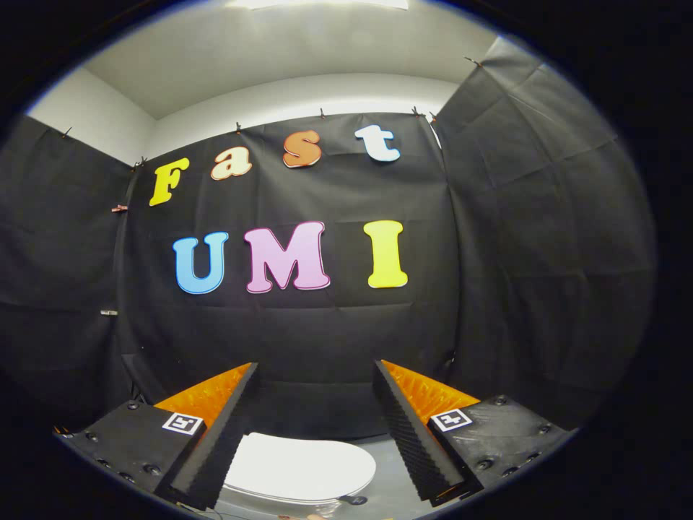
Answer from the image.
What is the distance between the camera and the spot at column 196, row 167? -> Measured from the camera, the spot at column 196, row 167 is 102.5cm away.
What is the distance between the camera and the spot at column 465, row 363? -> Measured from the camera, the spot at column 465, row 363 is 82.3cm away.
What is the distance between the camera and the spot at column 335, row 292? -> Measured from the camera, the spot at column 335, row 292 is 88.9cm away.
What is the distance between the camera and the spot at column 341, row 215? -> Measured from the camera, the spot at column 341, row 215 is 95.6cm away.
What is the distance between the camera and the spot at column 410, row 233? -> Measured from the camera, the spot at column 410, row 233 is 94.6cm away.
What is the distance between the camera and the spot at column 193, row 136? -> Measured from the camera, the spot at column 193, row 136 is 152.4cm away.
